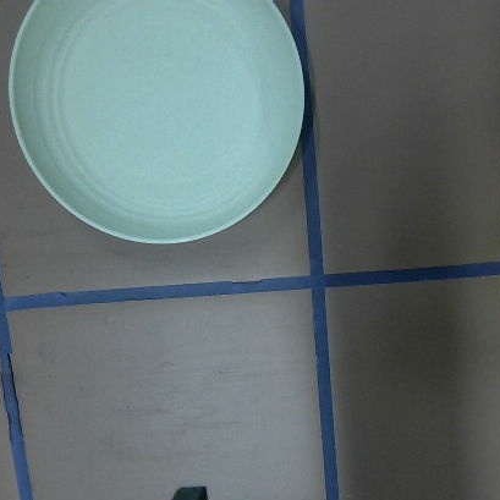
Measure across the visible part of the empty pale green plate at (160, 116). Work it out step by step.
Real size ≈ 19.8 cm
Edges: (12, 122), (302, 122)
Apparent size = 302 - 12 = 290 px
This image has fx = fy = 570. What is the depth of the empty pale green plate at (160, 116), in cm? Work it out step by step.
Depth = focal length * real size / apparent size = 570 * 19.8 / 290 = 38.9 cm
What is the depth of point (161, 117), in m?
0.408
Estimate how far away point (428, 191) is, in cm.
41.8
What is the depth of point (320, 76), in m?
0.407
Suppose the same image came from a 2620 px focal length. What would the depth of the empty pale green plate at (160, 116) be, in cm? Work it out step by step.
Depth = focal length * real size / apparent size = 2620 * 19.8 / 290 = 178.9 cm
